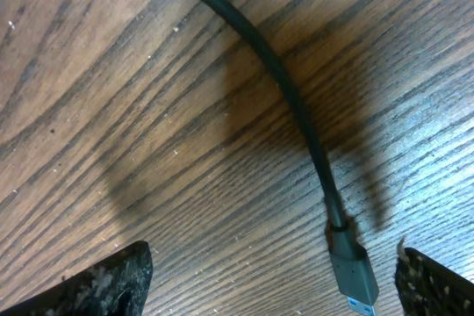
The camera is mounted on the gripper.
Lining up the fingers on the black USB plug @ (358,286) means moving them 3 centimetres to the right and 2 centimetres down.
